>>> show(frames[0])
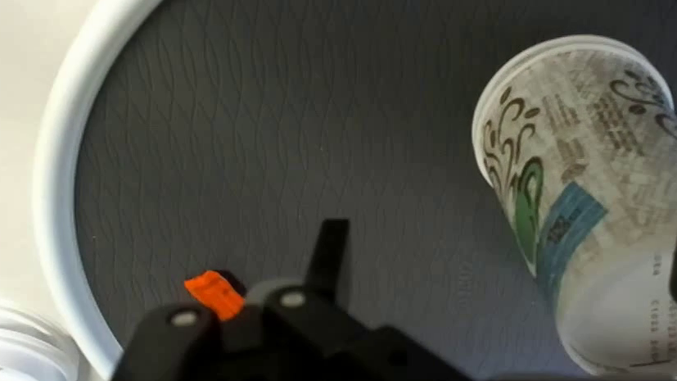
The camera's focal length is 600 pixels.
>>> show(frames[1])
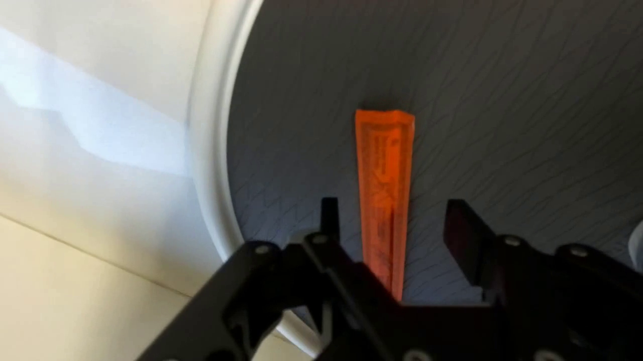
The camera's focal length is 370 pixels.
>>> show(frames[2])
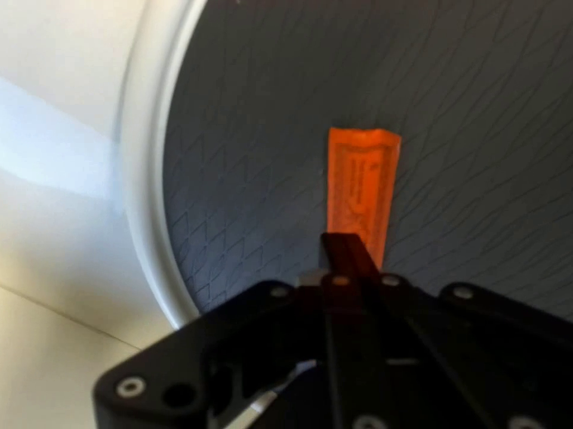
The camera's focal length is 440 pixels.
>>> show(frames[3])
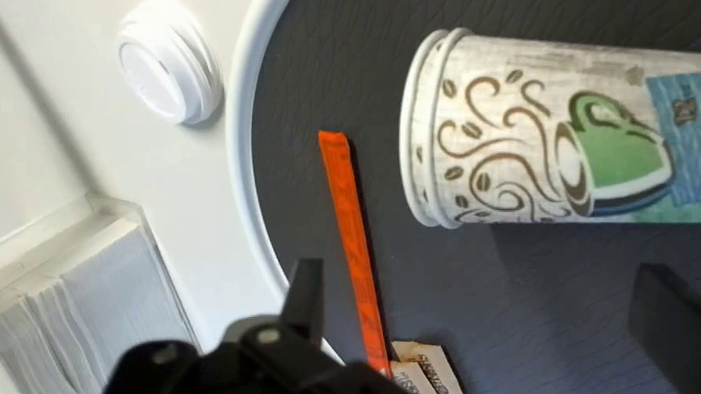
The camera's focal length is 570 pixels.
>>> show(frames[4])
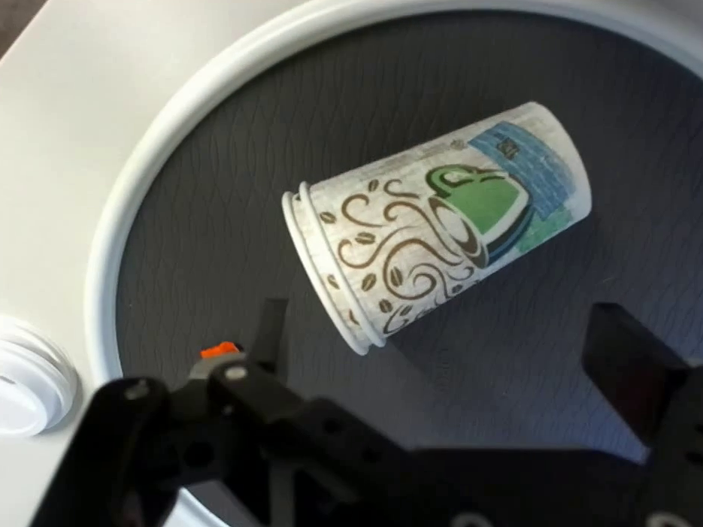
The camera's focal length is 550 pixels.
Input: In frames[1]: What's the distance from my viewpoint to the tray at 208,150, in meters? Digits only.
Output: 0.194
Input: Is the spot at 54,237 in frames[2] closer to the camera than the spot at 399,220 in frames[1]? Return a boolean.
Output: False
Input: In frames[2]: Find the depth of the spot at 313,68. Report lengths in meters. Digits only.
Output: 0.158
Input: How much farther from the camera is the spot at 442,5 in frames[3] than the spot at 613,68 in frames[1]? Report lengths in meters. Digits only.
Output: 0.150
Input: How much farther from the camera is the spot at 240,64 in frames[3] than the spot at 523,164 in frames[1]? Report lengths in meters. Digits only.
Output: 0.209
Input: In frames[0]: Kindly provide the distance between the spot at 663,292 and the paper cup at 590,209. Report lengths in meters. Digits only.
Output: 0.031
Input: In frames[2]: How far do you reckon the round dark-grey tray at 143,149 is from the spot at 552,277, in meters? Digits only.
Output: 0.189
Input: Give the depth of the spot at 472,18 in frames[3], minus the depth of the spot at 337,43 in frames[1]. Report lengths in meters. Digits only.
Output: 0.131
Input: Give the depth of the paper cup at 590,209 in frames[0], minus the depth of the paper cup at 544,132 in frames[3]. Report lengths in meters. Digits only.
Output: -0.030
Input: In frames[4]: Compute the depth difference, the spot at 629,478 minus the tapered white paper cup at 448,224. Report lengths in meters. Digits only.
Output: -0.118
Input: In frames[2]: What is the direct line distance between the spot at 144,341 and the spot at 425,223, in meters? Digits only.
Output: 0.242
